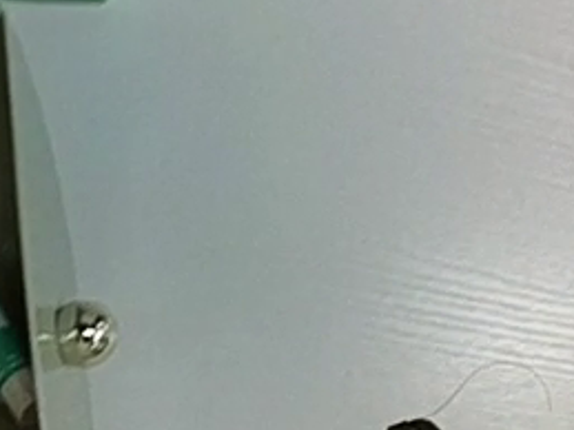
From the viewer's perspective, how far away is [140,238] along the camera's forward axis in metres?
0.313

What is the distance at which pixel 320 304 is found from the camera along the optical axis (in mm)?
310

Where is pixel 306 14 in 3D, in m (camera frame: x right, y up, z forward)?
(0.010, 0.091, 0.339)

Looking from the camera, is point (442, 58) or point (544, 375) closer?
point (544, 375)

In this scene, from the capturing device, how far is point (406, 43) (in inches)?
13.28

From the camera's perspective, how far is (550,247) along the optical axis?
1.044 ft

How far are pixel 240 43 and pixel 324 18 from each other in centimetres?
4.1

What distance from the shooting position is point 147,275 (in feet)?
1.016

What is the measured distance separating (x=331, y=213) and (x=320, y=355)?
59 millimetres

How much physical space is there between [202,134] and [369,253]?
88 millimetres

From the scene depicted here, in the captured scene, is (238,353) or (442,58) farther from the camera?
(442,58)

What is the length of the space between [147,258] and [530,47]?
199mm

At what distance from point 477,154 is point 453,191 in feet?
0.068

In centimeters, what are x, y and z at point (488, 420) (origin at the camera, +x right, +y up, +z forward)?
(8.5, -8.6, 30.1)

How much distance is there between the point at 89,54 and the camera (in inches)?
13.03

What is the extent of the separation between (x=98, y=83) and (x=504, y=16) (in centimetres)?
19.3

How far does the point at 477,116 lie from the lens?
33.0cm

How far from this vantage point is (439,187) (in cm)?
32.3

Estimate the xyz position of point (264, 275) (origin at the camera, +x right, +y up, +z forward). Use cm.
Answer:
(-0.9, -2.5, 31.2)

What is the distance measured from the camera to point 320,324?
0.308 metres
